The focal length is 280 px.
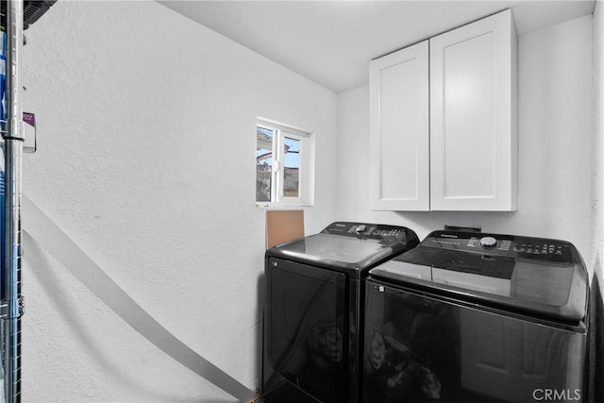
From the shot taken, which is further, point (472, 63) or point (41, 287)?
point (472, 63)

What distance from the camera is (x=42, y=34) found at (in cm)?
104

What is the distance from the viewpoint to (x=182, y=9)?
4.56 ft

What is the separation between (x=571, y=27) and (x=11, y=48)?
2231mm

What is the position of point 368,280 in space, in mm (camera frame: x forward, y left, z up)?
(1156, -276, -329)

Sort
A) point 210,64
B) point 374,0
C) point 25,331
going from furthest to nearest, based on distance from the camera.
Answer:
point 210,64, point 374,0, point 25,331

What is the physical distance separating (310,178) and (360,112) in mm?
681

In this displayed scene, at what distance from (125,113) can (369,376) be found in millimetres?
1529

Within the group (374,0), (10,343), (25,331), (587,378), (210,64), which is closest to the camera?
(10,343)

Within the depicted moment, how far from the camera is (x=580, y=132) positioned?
1.39m

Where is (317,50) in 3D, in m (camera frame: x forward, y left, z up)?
(1.72, -0.10, 0.93)

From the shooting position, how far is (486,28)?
1389 mm

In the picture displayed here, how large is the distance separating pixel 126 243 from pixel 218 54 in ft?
3.68

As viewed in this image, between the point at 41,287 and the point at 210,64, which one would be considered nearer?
the point at 41,287

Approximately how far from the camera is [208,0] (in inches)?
51.8

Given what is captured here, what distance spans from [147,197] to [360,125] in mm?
1643

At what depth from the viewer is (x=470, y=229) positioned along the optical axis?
168cm

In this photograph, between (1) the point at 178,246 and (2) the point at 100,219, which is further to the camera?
(1) the point at 178,246

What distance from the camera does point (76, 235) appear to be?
1.12m

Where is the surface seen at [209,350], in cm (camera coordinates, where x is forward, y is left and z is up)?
(151, 50, -81)

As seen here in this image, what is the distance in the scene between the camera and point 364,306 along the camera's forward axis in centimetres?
117

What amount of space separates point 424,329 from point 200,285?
1.09m

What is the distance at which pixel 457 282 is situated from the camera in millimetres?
976
